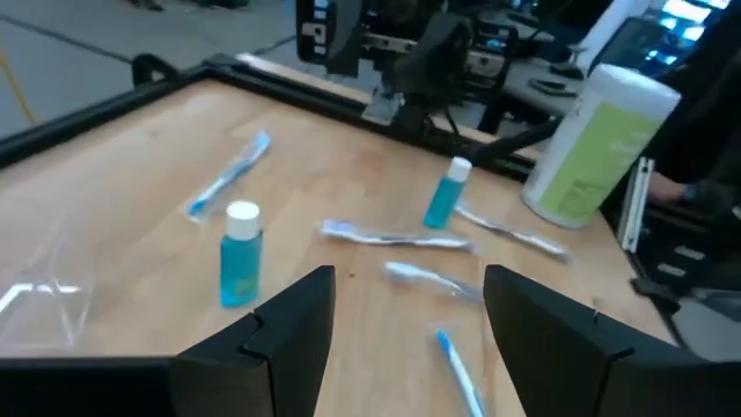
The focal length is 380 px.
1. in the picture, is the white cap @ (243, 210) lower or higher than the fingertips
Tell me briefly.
The white cap @ (243, 210) is higher in the picture.
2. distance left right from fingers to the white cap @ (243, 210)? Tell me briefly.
Looks like 0.102 m left.
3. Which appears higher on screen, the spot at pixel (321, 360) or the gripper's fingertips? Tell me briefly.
In the photo, the gripper's fingertips appear higher than the spot at pixel (321, 360).
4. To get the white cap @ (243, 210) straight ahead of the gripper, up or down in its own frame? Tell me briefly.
You'd move down.
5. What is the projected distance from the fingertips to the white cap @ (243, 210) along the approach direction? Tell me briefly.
0.152 m.
